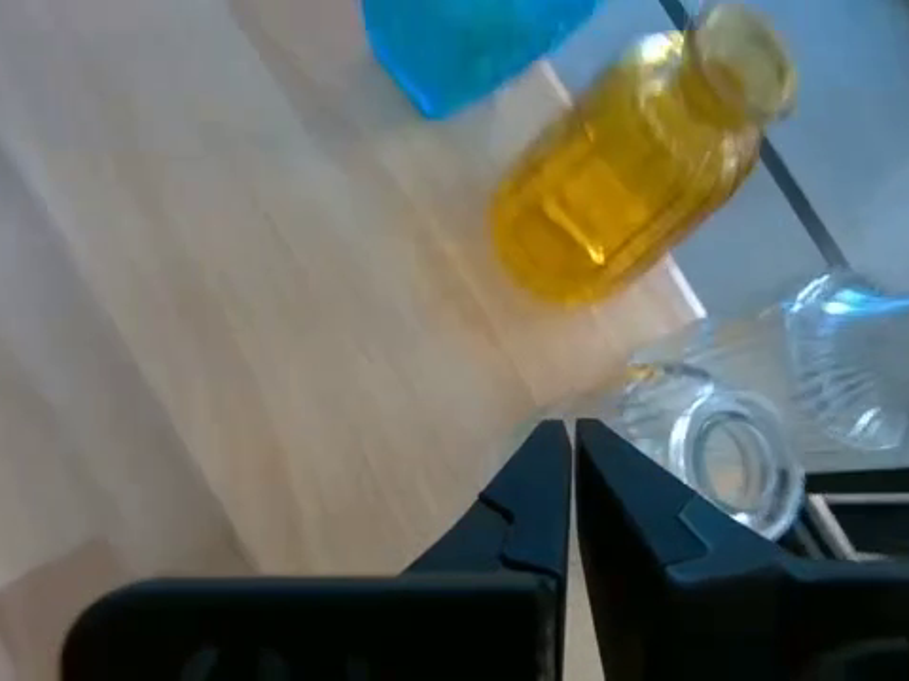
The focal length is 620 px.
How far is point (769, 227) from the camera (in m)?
1.594
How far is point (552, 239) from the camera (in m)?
0.215
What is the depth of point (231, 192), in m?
0.211
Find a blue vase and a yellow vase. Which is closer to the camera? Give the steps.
Blue vase: pixel (453, 46), depth ≈ 20.1 cm
Yellow vase: pixel (639, 163), depth ≈ 17.7 cm
Comparison: 17.7 < 20.1
Answer: yellow vase
